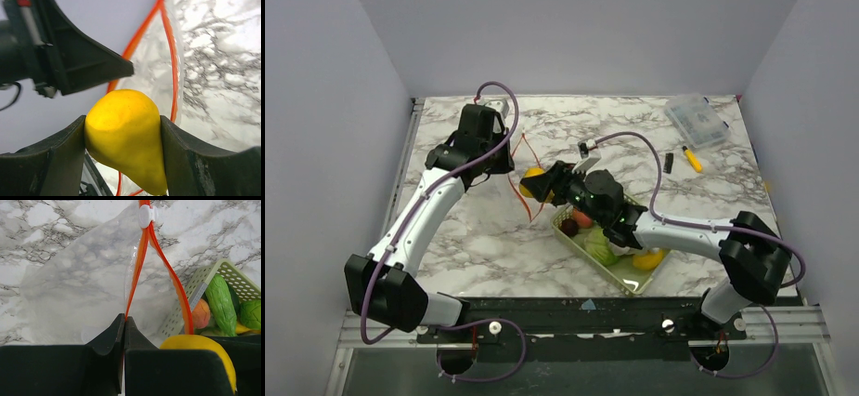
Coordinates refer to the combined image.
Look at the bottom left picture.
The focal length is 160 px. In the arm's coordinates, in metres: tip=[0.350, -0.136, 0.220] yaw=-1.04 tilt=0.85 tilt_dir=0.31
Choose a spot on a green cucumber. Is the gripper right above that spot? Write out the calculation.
Green cucumber: at (220, 302)
Going straight down, the gripper lands at: (105, 304)
Gap right in the image ≈ 0.218 m
Gap up in the image ≈ 0.006 m
Image right, in the arm's axes = (cos(yaw), sin(yaw)) = (cos(-1.04), sin(-1.04)) = (0.506, -0.862)
Image up, in the arm's axes = (-sin(yaw), cos(yaw)) = (0.862, 0.506)
Move = gap right × image right + gap up × image up = 0.218 × (0.506, -0.862) + 0.006 × (0.862, 0.506) = (0.115, -0.185) m
Goal = tip + move = (0.350, -0.136) + (0.115, -0.185) = (0.465, -0.321) m
Distance to move = √(0.115² + (-0.185)²) = 0.218 m
Lined up (within 0.02 m)? 0.218 ≥ 0.02, so no
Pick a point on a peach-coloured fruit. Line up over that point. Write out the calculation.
Peach-coloured fruit: at (200, 315)
Going straight down, the gripper lands at: (105, 304)
Gap right in the image ≈ 0.187 m
Gap up in the image ≈ -0.022 m
Image right, in the arm's axes = (cos(yaw), sin(yaw)) = (cos(-1.04), sin(-1.04)) = (0.506, -0.862)
Image up, in the arm's axes = (-sin(yaw), cos(yaw)) = (0.862, 0.506)
Move = gap right × image right + gap up × image up = 0.187 × (0.506, -0.862) + (-0.022) × (0.862, 0.506) = (0.076, -0.172) m
Goal = tip + move = (0.350, -0.136) + (0.076, -0.172) = (0.426, -0.308) m
Distance to move = √(0.076² + (-0.172)²) = 0.188 m
Already lined up (within 0.02 m)? 0.188 ≥ 0.02, so no
